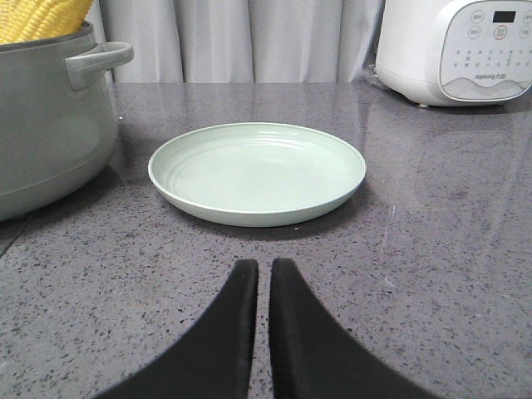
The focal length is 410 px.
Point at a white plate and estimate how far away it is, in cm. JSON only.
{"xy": [252, 174], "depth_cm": 40.5}
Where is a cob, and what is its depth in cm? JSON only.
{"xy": [34, 20], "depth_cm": 33.3}
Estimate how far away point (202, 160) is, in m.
0.425
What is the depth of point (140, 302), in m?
0.258
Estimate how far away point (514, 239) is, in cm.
32.2
